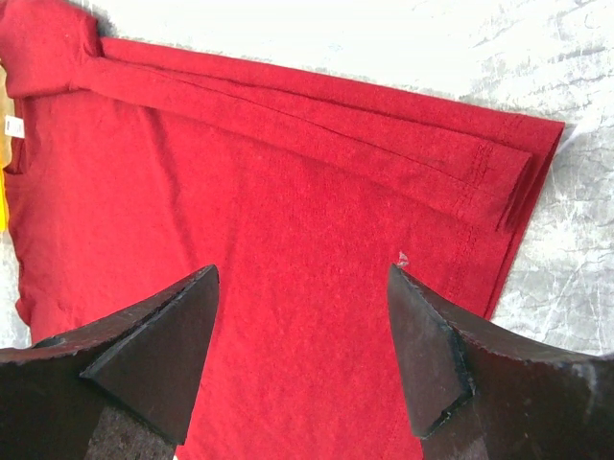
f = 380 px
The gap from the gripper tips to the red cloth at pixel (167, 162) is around two hundred fifty-one millimetres.
